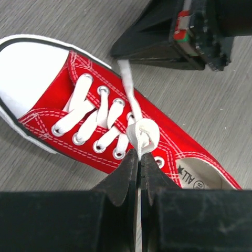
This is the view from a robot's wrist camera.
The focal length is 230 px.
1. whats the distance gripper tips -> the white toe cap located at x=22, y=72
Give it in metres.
0.102 metres
